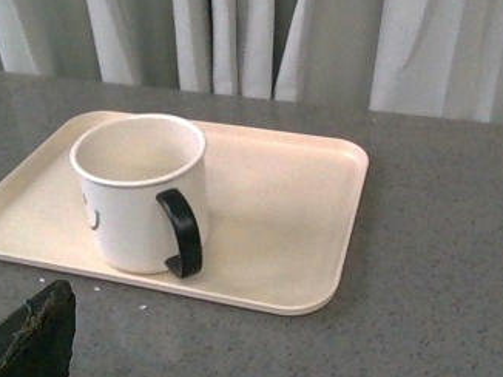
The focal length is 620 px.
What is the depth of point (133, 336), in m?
0.405
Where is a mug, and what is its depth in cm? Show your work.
Location: (141, 163)
Edges: (136, 116), (142, 272)
Size in the image = √((142 − 136)² + (272 − 116)²) = 156 px
True size ≈ 11.9 cm
Distance = focal length × true size / size in the image = 620 × 11.9 / 156 = 47.3 cm
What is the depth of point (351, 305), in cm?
42.6
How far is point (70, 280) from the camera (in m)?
0.451
